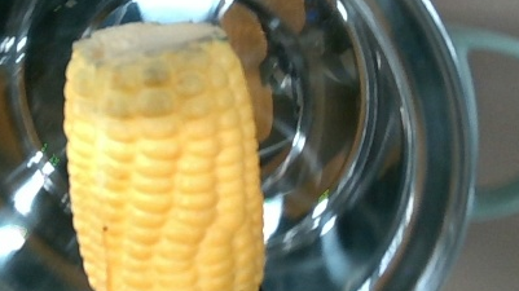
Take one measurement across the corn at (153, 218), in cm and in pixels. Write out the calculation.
Real size ≈ 4.2 cm
Edges: (73, 225), (262, 209)
Size in pixels = √((262 − 73)² + (225 − 209)²) = 190 px
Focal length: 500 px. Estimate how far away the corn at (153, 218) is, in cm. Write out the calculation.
Depth = focal length × real size ÷ size in pixels = 500 × 4.2 ÷ 190 = 11.1 cm
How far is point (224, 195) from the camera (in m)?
0.105
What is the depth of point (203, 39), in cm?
10.4
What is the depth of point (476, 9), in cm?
27.8
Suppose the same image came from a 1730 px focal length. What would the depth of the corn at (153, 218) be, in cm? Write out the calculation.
Depth = focal length × real size ÷ size in pixels = 1730 × 4.2 ÷ 190 = 38.2 cm
